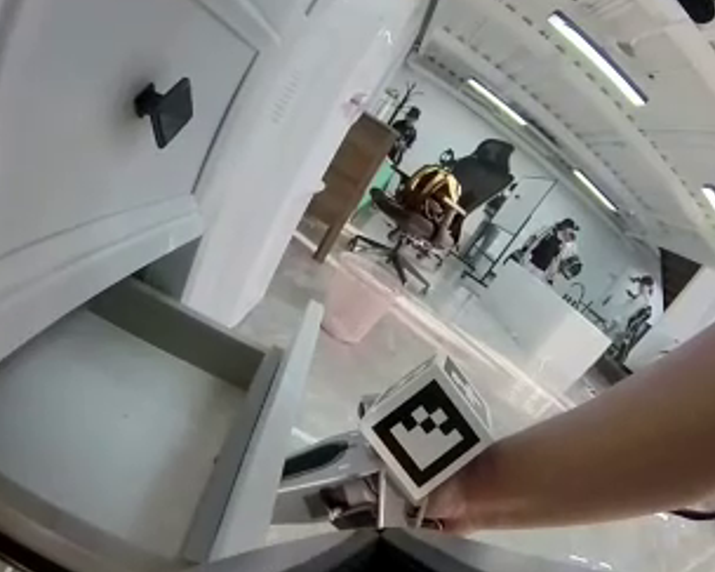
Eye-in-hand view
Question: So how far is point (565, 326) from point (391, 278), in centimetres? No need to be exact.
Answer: Straight line: 287 centimetres.

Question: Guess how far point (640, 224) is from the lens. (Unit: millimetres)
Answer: The camera is 5982 millimetres from point (640, 224).

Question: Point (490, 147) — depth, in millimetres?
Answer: I'd estimate 2558 millimetres.

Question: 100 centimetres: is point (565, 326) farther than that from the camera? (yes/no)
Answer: yes

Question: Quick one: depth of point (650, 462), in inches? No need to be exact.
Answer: Close to 6 inches.

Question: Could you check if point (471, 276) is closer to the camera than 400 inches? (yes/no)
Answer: yes

